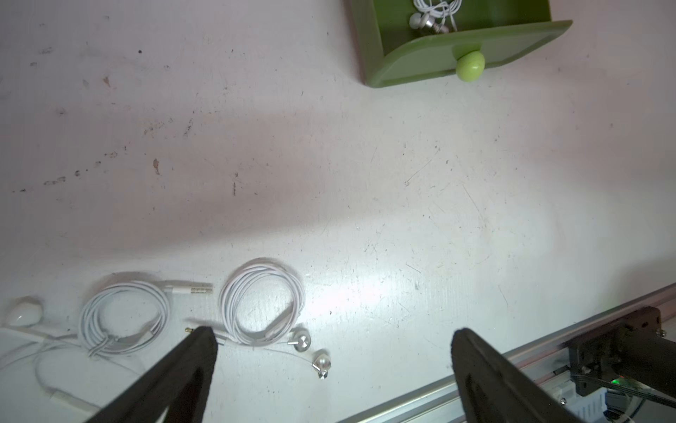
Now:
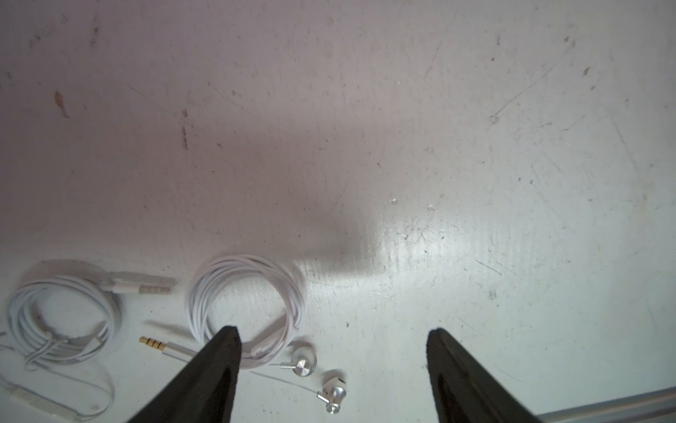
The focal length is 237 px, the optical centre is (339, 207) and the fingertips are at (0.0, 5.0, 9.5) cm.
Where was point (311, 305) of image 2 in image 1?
[307, 299]
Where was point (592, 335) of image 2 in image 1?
[475, 311]
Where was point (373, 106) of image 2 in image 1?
[345, 175]
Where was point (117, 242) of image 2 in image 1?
[176, 258]
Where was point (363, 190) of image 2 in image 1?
[340, 221]
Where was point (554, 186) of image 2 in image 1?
[441, 219]
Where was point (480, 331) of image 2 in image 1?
[413, 312]
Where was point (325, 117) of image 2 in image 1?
[318, 179]
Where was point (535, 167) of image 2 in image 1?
[430, 209]
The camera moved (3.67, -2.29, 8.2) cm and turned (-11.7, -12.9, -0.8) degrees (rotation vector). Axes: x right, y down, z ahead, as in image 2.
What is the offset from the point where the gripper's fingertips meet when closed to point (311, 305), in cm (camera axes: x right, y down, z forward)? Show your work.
Same point in image 1: (307, 299)
Lens distortion: small
With the camera's turn undone = (307, 299) rotated by (11.7, 12.9, 0.8) degrees = (360, 246)
Parallax in y = 246 − 305 = -59 px
Pixels from centre = 246 − 207 = 39 px
Depth = (focal length × move down − pixels from centre × move ahead) / parallax = (237 × (-2.29) − 39 × 8.2) / (-59) = (-542.73 − 319.8) / (-59) = -862.53 / (-59) = 14.6 cm
Right of the camera ≈ -1.7 cm
Down from the camera ≈ 5.6 cm
Offset = (right, down, depth) − fingertips = (-1.7, 5.6, 14.6) − (0.0, 5.0, 9.5) = (-1.7, 0.6, 5.1) cm
Would closing now pinch that exact spot? no
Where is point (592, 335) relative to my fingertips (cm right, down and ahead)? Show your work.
Same point in image 1: (475, 311)
Lens distortion: small
With the camera's turn undone = (475, 311) rotated by (11.7, 12.9, 0.8) degrees = (542, 272)
Parallax in y = 272 − 335 = -63 px
Pixels from centre = 272 − 207 = 65 px
Depth = (focal length × move down − pixels from centre × move ahead) / parallax = (237 × (-2.29) − 65 × 8.2) / (-63) = (-542.73 − 533) / (-63) = -1075.73 / (-63) = 17.1 cm
Right of the camera ≈ 18.3 cm
Down from the camera ≈ 8.7 cm
Offset = (right, down, depth) − fingertips = (18.3, 8.7, 17.1) − (0.0, 5.0, 9.5) = (18.3, 3.7, 7.6) cm
Would closing now pinch that exact spot? no
